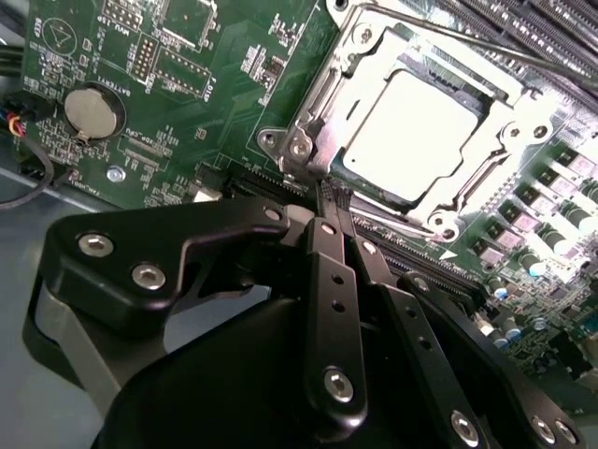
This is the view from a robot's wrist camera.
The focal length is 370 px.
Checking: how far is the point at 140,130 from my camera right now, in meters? 0.152 m
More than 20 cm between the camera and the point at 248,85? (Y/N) N
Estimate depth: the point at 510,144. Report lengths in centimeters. 14.4 cm
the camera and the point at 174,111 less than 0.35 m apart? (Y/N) Y
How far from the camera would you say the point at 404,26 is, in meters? 0.127 m
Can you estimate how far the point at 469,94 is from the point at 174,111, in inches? 4.5 in
